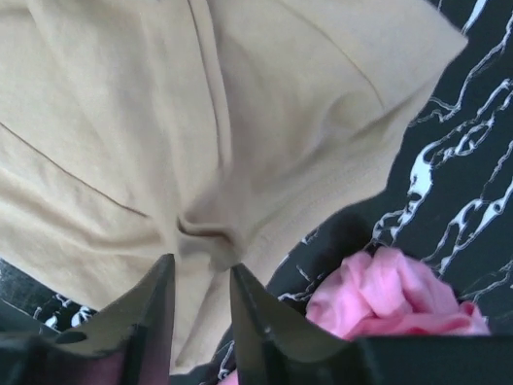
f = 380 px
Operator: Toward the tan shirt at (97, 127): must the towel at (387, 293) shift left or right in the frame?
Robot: left
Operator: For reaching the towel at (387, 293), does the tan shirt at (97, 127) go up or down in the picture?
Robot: down
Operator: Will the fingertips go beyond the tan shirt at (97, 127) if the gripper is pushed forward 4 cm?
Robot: No.
